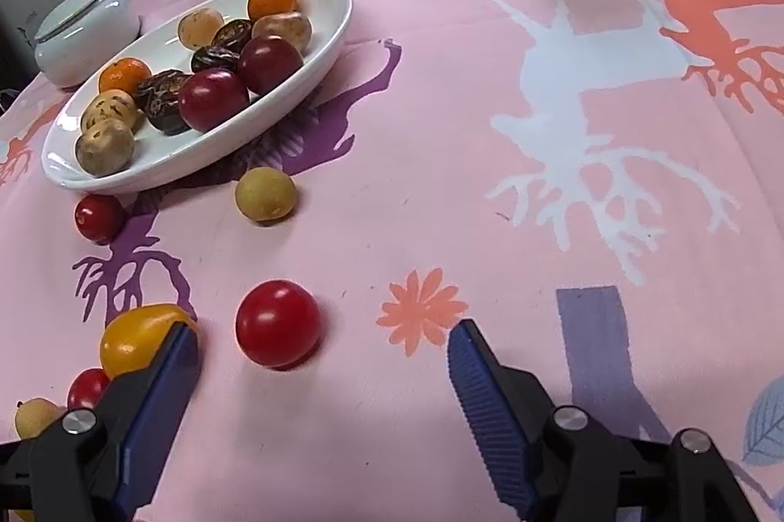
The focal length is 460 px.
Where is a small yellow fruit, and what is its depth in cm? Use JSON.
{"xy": [267, 193], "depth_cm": 20.8}
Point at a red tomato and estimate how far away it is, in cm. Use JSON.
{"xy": [279, 325], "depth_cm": 15.5}
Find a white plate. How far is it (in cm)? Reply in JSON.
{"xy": [163, 159], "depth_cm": 22.0}
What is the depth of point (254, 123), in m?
0.23
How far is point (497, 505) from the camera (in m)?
0.11
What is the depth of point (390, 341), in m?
0.16
